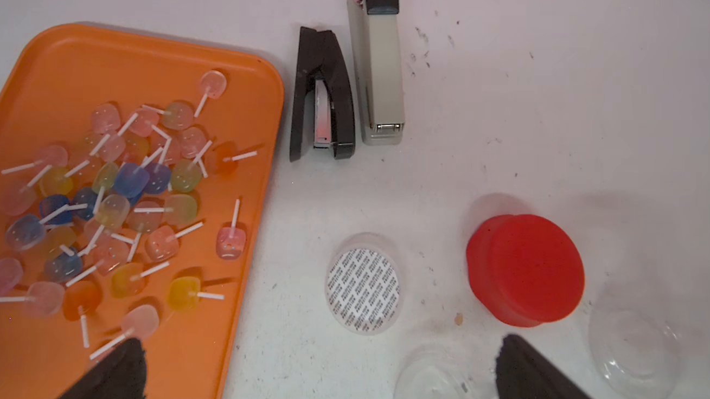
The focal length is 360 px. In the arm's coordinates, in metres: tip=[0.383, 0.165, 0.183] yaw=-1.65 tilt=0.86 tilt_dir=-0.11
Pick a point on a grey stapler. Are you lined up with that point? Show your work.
Grey stapler: at (376, 40)
Spot straight below the gripper: (318, 330)
Error right in the image: about 0.041 m
Error up in the image: about 0.190 m
Image right, in the arm's axes = (cos(yaw), sin(yaw)) = (cos(-1.65), sin(-1.65)) = (-0.079, -0.997)
Image up, in the arm's axes = (-sin(yaw), cos(yaw)) = (0.997, -0.079)
Move = error right * image right + error up * image up = 0.041 * (-0.079, -0.997) + 0.190 * (0.997, -0.079) = (0.186, -0.056) m
Goal = tip + move = (0.383, 0.165) + (0.186, -0.056) = (0.569, 0.109) m
Distance to move = sqrt(0.186^2 + (-0.056)^2) = 0.194 m
Lined up (within 0.02 m)? 0.194 >= 0.02, so no
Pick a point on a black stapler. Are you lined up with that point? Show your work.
Black stapler: at (320, 95)
Spot straight below the gripper: (318, 330)
Error right in the image: about -0.001 m
Error up in the image: about 0.158 m
Image right, in the arm's axes = (cos(yaw), sin(yaw)) = (cos(-1.65), sin(-1.65)) = (-0.079, -0.997)
Image up, in the arm's axes = (-sin(yaw), cos(yaw)) = (0.997, -0.079)
Move = error right * image right + error up * image up = -0.001 * (-0.079, -0.997) + 0.158 * (0.997, -0.079) = (0.158, -0.011) m
Goal = tip + move = (0.383, 0.165) + (0.158, -0.011) = (0.541, 0.154) m
Distance to move = sqrt(0.158^2 + (-0.011)^2) = 0.158 m
Lined up (within 0.02 m)? 0.158 >= 0.02, so no
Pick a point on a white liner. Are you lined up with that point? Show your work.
White liner: at (362, 284)
Spot straight below the gripper: (318, 330)
Error right in the image: about 0.031 m
Error up in the image: about 0.028 m
Image right, in the arm's axes = (cos(yaw), sin(yaw)) = (cos(-1.65), sin(-1.65)) = (-0.079, -0.997)
Image up, in the arm's axes = (-sin(yaw), cos(yaw)) = (0.997, -0.079)
Move = error right * image right + error up * image up = 0.031 * (-0.079, -0.997) + 0.028 * (0.997, -0.079) = (0.025, -0.033) m
Goal = tip + move = (0.383, 0.165) + (0.025, -0.033) = (0.408, 0.132) m
Distance to move = sqrt(0.025^2 + (-0.033)^2) = 0.041 m
Lined up (within 0.02 m)? 0.041 >= 0.02, so no
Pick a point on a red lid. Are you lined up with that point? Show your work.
Red lid: at (526, 268)
Spot straight below the gripper: (318, 330)
Error right in the image: about 0.138 m
Error up in the image: about 0.037 m
Image right, in the arm's axes = (cos(yaw), sin(yaw)) = (cos(-1.65), sin(-1.65)) = (-0.079, -0.997)
Image up, in the arm's axes = (-sin(yaw), cos(yaw)) = (0.997, -0.079)
Move = error right * image right + error up * image up = 0.138 * (-0.079, -0.997) + 0.037 * (0.997, -0.079) = (0.026, -0.141) m
Goal = tip + move = (0.383, 0.165) + (0.026, -0.141) = (0.409, 0.024) m
Distance to move = sqrt(0.026^2 + (-0.141)^2) = 0.143 m
Lined up (within 0.02 m)? 0.143 >= 0.02, so no
